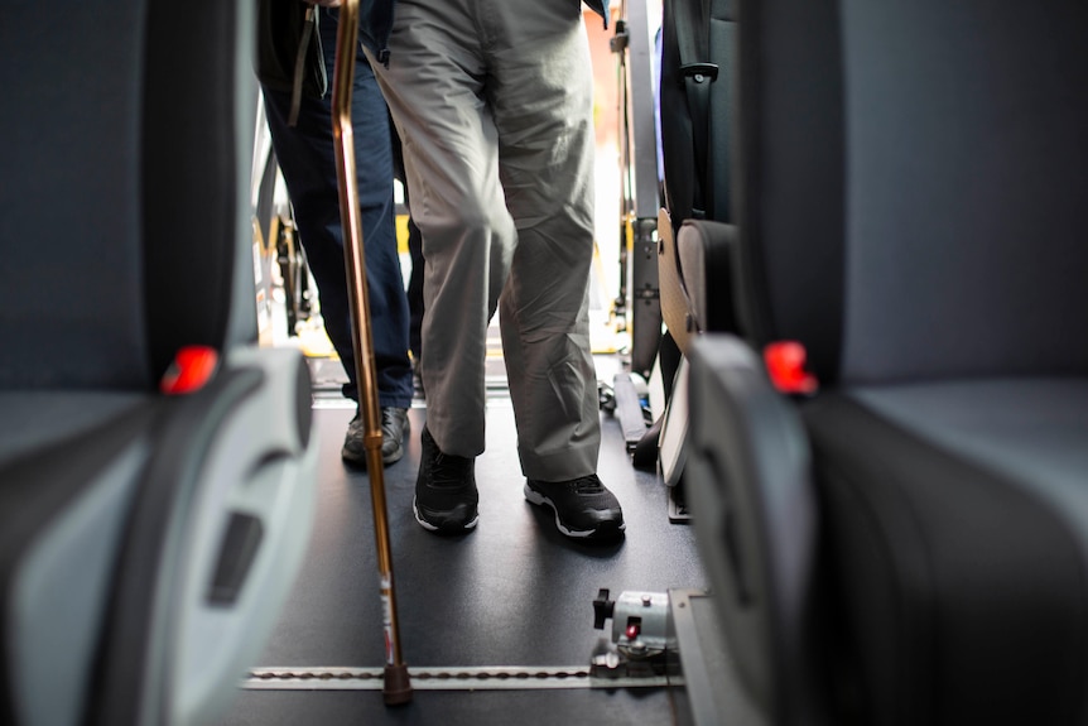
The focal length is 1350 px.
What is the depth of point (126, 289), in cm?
144.8
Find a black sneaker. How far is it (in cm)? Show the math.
Pixel: (444, 490)
Edge pixels: (424, 426), (453, 533)
Apparent size = √((453 - 424)² + (533 - 426)²) = 111 px
Physical size ≈ 18.0 cm
Depth = focal length × physical size / apparent size = 1350 × 18.0 / 111 = 218.9 cm
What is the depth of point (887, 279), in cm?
145.2
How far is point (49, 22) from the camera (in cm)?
146.4
